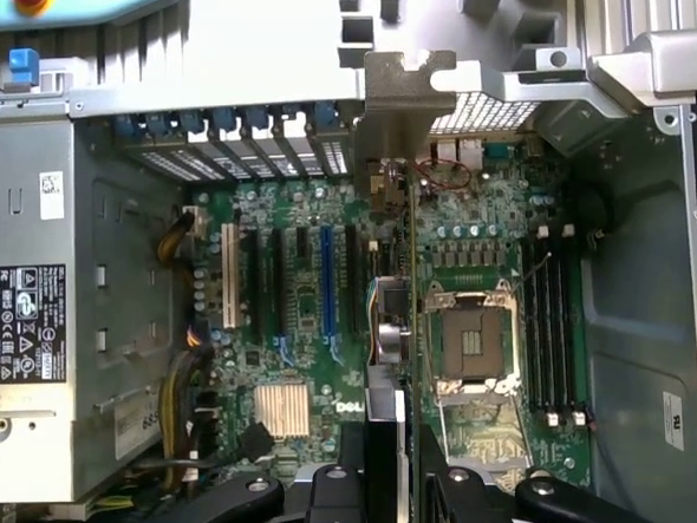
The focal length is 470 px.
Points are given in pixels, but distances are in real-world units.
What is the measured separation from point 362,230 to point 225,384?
0.567ft

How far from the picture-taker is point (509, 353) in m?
0.378

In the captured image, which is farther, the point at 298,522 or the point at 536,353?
the point at 536,353

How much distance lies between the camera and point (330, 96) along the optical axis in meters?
0.244

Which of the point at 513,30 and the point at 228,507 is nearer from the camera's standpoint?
the point at 228,507

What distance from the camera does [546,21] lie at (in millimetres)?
369

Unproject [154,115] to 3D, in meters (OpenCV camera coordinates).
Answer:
(-0.115, -0.087, 0.275)

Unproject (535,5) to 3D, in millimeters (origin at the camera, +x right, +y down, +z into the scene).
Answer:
(166, -228, 408)

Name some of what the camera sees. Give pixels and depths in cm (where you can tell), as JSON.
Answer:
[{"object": "motherboard", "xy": [280, 363], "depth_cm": 38.9}, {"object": "gpu", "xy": [412, 256]}, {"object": "end bracket", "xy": [408, 90]}, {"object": "CPU socket", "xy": [475, 340], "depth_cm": 37.9}]

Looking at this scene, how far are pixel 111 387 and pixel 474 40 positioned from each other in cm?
39.6

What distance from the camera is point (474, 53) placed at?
0.408 meters

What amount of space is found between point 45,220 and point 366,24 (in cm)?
28.4

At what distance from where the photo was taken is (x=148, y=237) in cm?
33.9

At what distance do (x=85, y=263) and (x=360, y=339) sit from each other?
211 millimetres

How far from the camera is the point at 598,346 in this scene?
0.354 meters

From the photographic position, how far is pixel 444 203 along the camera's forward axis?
15.28 inches

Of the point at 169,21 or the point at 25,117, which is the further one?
the point at 169,21

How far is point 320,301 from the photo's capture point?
15.34 inches
